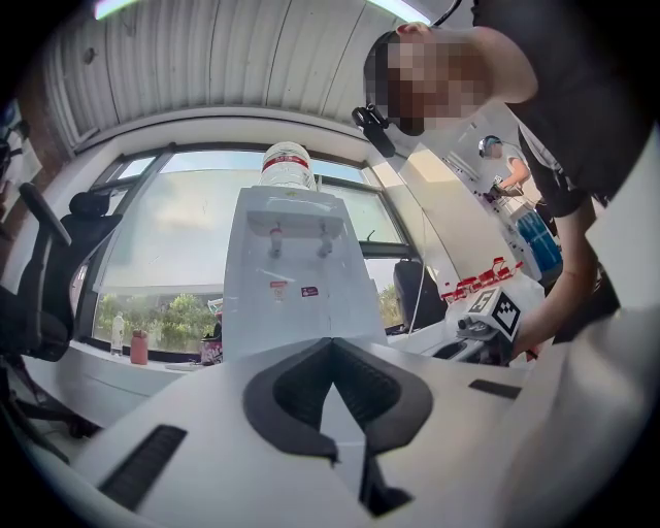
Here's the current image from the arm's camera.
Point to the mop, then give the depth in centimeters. Not in this picture
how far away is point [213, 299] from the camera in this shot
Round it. 75cm
